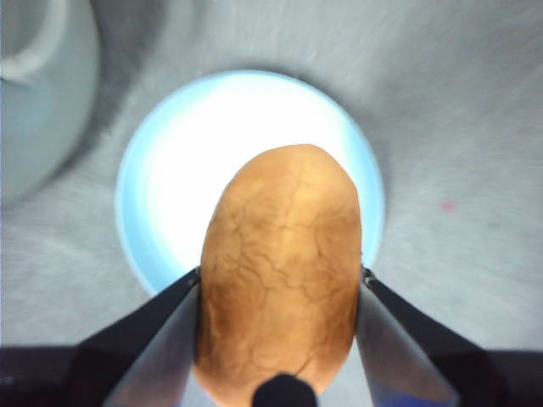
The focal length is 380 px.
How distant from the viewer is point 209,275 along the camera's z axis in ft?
0.36

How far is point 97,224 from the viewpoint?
317 millimetres

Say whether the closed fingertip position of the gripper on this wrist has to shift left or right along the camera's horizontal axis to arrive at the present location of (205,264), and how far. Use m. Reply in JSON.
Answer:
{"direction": "left", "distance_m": 0.021}

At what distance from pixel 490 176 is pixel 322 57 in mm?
158

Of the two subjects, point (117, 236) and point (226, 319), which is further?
point (117, 236)

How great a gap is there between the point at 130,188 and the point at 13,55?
118mm

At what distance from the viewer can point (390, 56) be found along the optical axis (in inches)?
11.49

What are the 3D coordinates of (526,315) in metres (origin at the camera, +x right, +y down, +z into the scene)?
(0.196, 0.090, 0.302)

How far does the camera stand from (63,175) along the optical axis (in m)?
0.32

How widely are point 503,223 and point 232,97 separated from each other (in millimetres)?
229

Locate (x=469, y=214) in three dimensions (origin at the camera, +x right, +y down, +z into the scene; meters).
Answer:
(0.148, 0.010, 0.298)

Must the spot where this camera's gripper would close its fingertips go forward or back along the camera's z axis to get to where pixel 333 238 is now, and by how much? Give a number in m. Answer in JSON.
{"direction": "back", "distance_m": 0.027}

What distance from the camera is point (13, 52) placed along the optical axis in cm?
19.6

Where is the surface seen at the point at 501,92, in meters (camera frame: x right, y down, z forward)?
(0.167, -0.082, 0.289)

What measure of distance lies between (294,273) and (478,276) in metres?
0.26

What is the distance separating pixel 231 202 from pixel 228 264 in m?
0.02

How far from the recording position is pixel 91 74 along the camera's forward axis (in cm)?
26.6

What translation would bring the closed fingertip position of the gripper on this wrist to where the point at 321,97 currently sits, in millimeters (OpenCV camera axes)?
(32, -101, 141)

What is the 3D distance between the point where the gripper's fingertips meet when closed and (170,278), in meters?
0.19

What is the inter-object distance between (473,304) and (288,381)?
0.933ft

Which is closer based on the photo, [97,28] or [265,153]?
[265,153]

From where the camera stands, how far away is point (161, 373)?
0.298 feet

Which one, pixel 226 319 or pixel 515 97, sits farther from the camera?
pixel 515 97

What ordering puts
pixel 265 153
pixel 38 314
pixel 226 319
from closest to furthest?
pixel 226 319, pixel 265 153, pixel 38 314

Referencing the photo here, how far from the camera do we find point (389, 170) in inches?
11.75

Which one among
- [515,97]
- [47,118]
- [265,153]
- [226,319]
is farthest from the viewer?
[515,97]

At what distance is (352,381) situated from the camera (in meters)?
0.32
